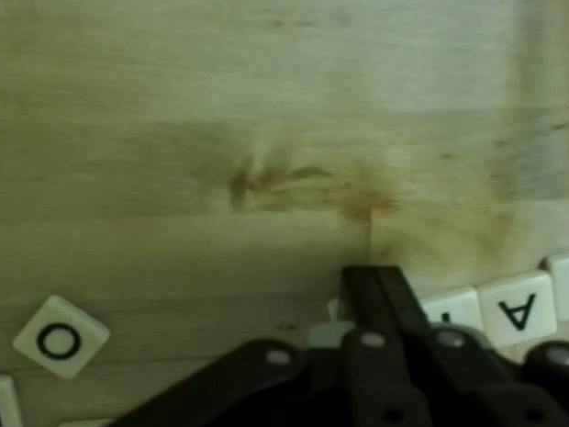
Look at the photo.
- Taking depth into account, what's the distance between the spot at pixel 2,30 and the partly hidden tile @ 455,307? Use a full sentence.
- The distance of the spot at pixel 2,30 from the partly hidden tile @ 455,307 is about 12.6 centimeters.
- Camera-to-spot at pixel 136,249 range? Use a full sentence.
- Along the camera's viewing axis, the spot at pixel 136,249 is 16.5 centimeters out.
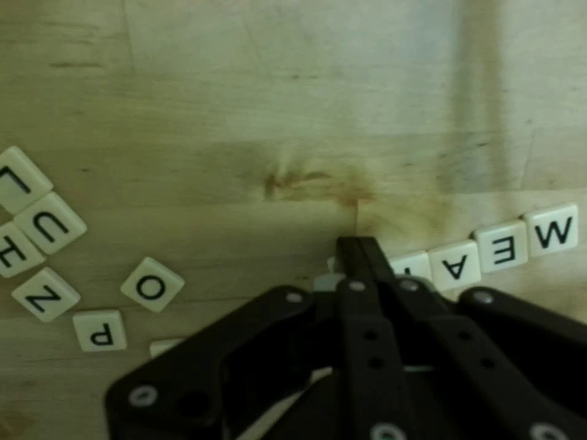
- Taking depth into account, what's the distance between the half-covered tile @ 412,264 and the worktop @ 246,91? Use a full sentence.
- The distance of the half-covered tile @ 412,264 from the worktop @ 246,91 is about 9.1 centimeters.
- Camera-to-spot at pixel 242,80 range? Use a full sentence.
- Along the camera's viewing axis, the spot at pixel 242,80 is 14.5 centimeters out.
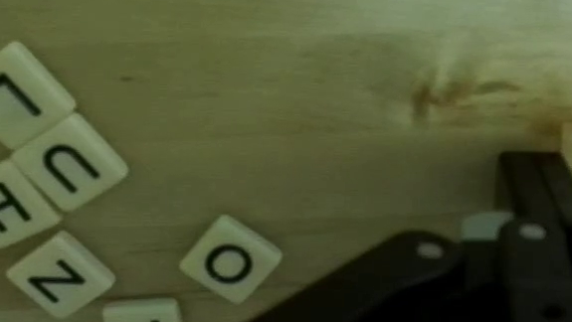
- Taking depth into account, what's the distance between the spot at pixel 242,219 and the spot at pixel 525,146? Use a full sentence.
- The distance of the spot at pixel 242,219 from the spot at pixel 525,146 is about 7.0 centimeters.
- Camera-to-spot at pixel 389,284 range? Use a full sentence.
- Along the camera's viewing axis, the spot at pixel 389,284 is 11.0 centimeters out.
